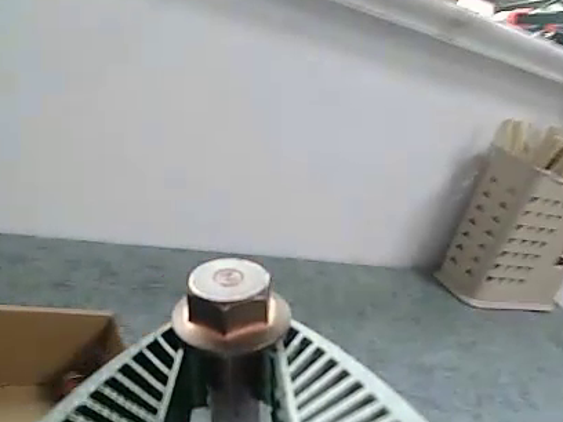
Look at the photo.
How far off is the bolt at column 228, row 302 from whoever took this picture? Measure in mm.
~113 mm
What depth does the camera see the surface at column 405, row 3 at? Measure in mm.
~520 mm
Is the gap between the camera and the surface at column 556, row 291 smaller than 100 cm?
yes
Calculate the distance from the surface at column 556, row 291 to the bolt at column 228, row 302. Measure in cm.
~67.4 cm
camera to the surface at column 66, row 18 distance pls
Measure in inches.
~16.5 in
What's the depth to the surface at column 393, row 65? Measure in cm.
~55.8 cm
